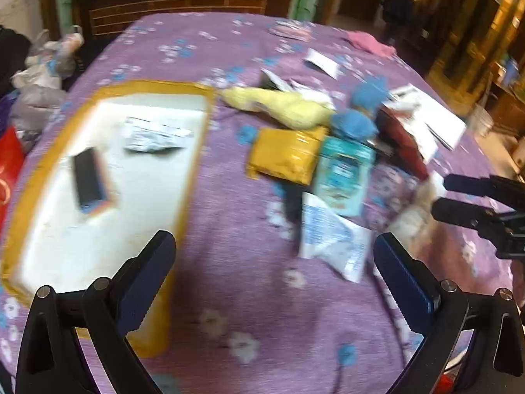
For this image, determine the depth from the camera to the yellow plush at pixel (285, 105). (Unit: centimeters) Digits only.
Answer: 28.9
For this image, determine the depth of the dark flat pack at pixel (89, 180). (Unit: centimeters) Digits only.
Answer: 18.9
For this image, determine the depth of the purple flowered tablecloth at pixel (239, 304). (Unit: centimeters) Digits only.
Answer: 17.4
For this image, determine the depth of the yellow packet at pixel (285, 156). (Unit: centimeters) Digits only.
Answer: 23.8
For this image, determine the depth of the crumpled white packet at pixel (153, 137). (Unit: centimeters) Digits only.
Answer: 25.4
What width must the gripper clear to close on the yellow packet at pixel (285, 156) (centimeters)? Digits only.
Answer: 7.0
